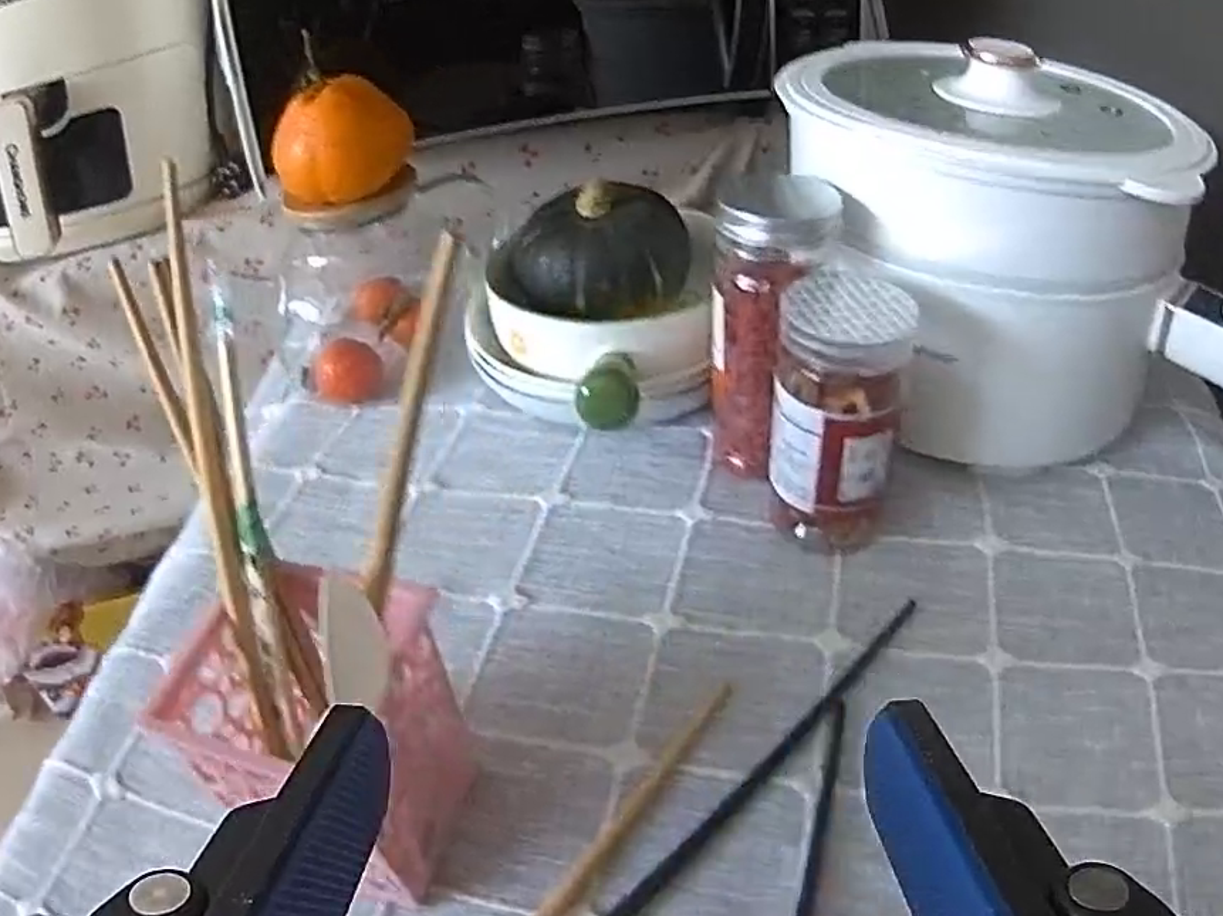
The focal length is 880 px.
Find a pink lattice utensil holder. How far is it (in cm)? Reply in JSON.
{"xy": [202, 707], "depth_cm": 25.4}
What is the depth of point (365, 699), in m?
0.21
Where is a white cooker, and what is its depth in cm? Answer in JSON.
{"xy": [1031, 195], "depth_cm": 32.1}
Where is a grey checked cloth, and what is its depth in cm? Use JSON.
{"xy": [1110, 644], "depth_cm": 34.3}
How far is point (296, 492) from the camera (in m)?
0.46
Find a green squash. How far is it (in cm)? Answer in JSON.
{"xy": [597, 252], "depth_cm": 44.8}
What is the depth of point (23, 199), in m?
0.47
